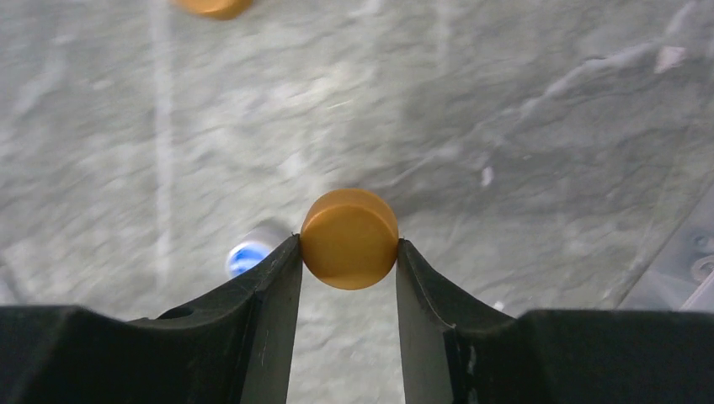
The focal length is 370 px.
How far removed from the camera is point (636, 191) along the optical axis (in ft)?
0.487

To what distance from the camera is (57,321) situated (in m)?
0.033

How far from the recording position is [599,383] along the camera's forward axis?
0.030 m

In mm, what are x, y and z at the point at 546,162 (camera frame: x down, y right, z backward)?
(-16, 76, -151)

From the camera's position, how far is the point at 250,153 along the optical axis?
175 mm

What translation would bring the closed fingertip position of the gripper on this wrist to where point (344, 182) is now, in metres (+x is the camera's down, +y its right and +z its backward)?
(-0.027, -0.003, -0.022)

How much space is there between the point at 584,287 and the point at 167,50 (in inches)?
8.68

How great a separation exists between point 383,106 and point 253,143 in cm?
6.5

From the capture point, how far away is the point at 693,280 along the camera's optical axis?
0.142 metres

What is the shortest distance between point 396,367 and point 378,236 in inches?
4.30

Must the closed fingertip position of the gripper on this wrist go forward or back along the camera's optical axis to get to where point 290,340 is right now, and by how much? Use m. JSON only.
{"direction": "back", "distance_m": 0.034}

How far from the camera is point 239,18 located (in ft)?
0.502

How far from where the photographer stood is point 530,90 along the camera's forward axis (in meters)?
0.142

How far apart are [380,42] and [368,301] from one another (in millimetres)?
127

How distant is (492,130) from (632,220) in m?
0.071

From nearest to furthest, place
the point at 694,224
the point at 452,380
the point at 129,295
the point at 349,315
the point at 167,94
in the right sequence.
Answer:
the point at 452,380 < the point at 694,224 < the point at 167,94 < the point at 349,315 < the point at 129,295

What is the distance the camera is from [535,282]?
17.2 cm

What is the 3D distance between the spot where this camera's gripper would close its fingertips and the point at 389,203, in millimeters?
33

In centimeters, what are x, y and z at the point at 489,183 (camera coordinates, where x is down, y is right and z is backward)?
(-0.7, 5.5, -15.9)

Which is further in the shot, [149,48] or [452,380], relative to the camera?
[149,48]

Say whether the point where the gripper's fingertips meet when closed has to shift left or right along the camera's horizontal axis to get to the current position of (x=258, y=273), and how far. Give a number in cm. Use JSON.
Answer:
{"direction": "left", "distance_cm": 2.4}

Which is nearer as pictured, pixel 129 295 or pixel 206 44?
pixel 206 44

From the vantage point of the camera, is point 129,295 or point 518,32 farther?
point 129,295

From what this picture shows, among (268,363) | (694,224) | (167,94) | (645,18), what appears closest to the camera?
(268,363)

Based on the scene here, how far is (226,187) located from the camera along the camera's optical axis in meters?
0.185

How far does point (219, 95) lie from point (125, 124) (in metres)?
0.056

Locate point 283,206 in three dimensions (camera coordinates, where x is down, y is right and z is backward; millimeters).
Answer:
(3, -40, -182)
